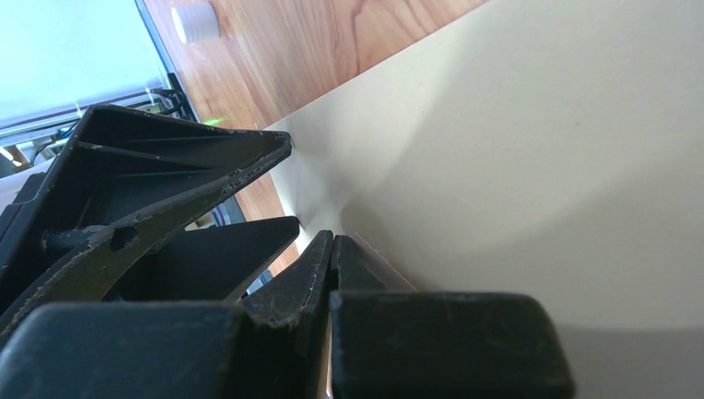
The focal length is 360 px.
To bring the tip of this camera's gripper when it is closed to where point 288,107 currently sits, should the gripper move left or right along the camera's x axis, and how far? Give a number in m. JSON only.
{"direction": "left", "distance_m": 0.020}

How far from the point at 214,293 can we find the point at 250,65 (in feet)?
0.386

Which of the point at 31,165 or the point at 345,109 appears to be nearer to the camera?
the point at 345,109

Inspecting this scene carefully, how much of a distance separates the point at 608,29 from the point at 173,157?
5.86 inches

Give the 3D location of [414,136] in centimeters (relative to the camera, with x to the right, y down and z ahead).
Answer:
(1.6, -1.5, 8.6)

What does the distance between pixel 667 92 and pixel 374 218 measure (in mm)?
87

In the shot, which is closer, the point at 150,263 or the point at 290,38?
the point at 290,38

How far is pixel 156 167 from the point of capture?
0.139 meters

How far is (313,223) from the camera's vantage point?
0.616 feet

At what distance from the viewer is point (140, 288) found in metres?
0.174

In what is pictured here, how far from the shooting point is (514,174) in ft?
0.211

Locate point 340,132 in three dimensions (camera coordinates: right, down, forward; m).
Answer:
(-0.002, -0.022, 0.119)

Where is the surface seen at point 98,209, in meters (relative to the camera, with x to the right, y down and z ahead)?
(-0.091, 0.004, 0.128)

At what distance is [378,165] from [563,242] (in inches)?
2.19

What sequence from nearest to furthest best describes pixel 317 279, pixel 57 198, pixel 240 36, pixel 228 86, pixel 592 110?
pixel 592 110 → pixel 317 279 → pixel 57 198 → pixel 240 36 → pixel 228 86

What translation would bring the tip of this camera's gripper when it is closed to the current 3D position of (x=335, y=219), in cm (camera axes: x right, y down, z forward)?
(0.1, -0.8, 0.6)

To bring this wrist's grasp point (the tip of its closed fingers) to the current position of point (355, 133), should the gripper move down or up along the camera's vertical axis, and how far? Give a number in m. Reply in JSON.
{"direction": "up", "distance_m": 0.038}

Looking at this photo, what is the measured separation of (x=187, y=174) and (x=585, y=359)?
0.139 meters

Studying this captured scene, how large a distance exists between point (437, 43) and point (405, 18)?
0.011m

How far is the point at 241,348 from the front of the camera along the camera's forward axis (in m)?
0.038

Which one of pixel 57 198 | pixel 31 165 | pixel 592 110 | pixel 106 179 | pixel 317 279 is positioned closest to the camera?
pixel 592 110

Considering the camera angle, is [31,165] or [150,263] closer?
[150,263]

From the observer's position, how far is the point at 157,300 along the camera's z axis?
0.177m

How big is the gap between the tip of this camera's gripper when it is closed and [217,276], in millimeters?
77

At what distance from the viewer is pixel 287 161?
0.614ft

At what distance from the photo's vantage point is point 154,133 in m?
0.152

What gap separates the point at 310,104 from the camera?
0.133 m
